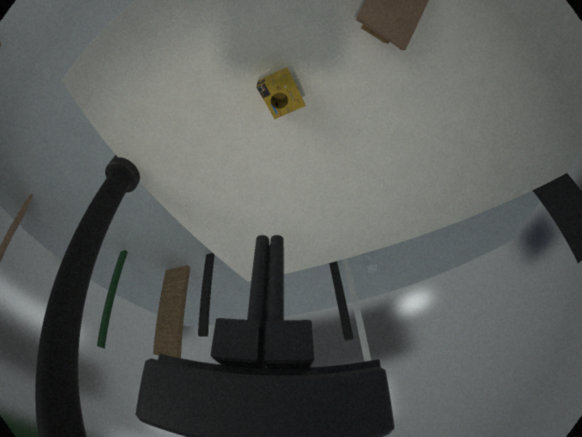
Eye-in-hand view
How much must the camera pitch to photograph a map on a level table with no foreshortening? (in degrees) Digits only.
49
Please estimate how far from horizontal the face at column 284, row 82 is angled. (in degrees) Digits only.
0
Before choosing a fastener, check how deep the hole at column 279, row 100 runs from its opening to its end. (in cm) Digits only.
4.0
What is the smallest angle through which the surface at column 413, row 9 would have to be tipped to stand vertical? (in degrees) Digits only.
80
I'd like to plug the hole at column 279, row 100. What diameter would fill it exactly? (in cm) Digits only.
2.6
